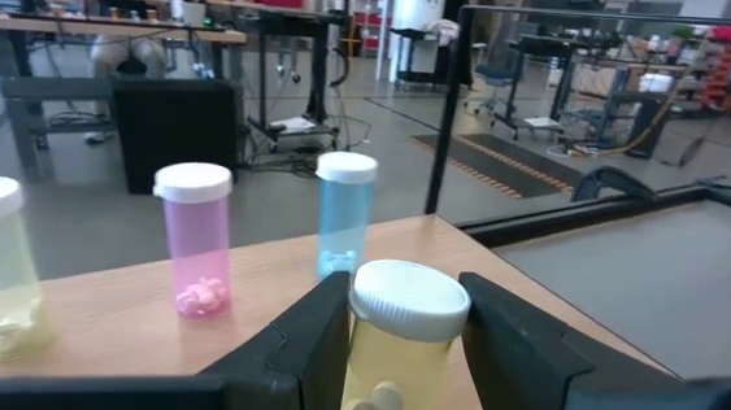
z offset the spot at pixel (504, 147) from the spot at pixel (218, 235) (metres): 3.31
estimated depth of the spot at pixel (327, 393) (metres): 0.08
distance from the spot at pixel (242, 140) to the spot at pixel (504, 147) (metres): 2.12
